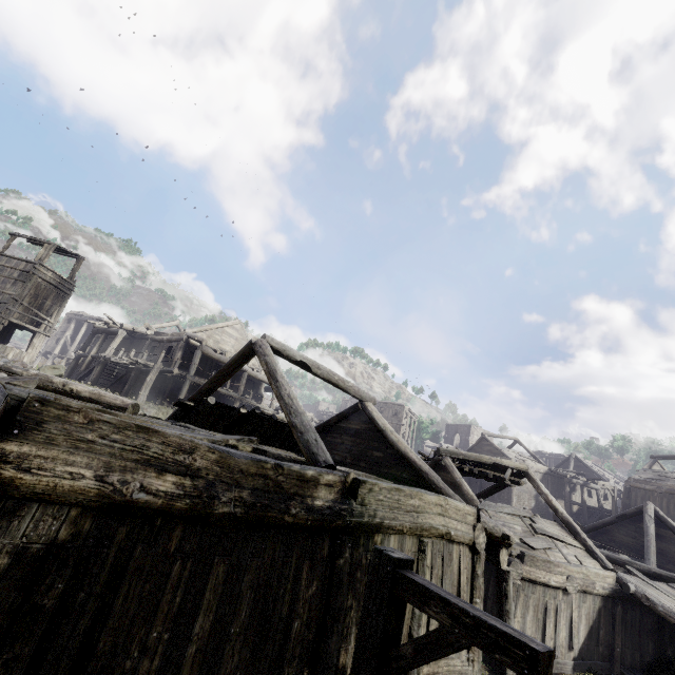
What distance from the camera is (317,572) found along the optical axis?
5.00 metres

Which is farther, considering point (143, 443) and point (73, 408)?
point (143, 443)

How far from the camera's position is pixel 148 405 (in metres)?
19.7

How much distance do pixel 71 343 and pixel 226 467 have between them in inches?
1913

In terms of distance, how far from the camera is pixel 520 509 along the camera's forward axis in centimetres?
1442

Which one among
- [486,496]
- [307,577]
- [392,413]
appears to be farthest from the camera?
[392,413]

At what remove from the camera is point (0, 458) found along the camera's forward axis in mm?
2793

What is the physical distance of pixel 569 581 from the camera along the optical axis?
1208 cm

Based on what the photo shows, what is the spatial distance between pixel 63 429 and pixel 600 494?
4934 cm

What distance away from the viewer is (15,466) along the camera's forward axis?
9.34 ft

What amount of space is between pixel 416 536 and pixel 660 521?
2196cm

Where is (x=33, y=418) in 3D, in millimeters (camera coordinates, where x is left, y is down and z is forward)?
(2738, 726, 3037)

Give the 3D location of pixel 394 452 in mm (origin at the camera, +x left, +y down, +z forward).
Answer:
(-1810, 3636, 10625)

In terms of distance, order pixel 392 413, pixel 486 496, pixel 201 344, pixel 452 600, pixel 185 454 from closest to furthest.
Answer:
pixel 452 600 → pixel 185 454 → pixel 486 496 → pixel 201 344 → pixel 392 413

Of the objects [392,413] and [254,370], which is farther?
[392,413]

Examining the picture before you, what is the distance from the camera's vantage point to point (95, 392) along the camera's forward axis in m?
8.98

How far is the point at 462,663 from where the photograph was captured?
7.09 metres

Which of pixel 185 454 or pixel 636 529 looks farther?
pixel 636 529

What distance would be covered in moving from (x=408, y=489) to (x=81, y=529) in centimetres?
530

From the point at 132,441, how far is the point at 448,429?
66377 mm

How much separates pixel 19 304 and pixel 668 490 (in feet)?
168

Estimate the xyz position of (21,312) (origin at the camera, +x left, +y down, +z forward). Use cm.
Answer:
(2025, -159, 2164)

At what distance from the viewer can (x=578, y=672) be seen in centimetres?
1145
